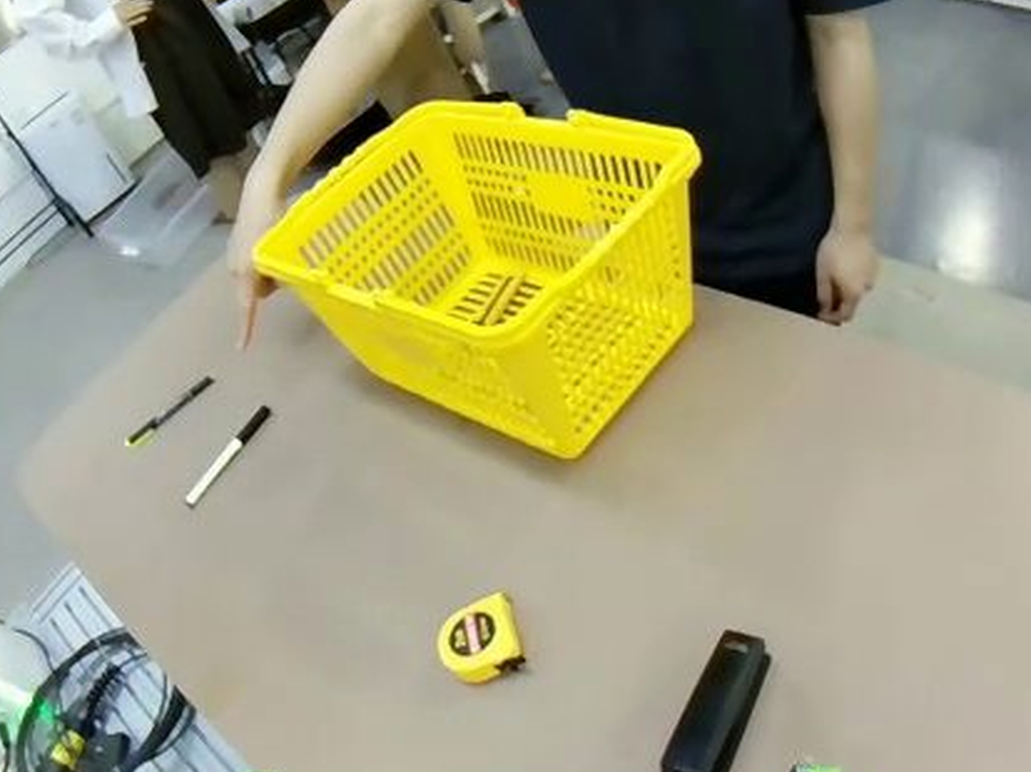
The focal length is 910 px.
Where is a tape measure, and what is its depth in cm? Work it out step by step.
Position in the image: (479, 646)
Endpoints: (441, 660), (514, 627)
Size in pixels = sqrt((514 - 441)^2 + (660 - 627)^2) = 80 px
True size ≈ 6.0 cm
Distance = focal length * true size / size in pixels = 910 * 6.0 / 80 = 68.2 cm
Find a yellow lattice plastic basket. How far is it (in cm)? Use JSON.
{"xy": [494, 255], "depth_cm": 94.6}
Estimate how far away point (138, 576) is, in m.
0.870
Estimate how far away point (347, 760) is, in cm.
66.2
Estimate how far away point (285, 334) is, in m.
1.034
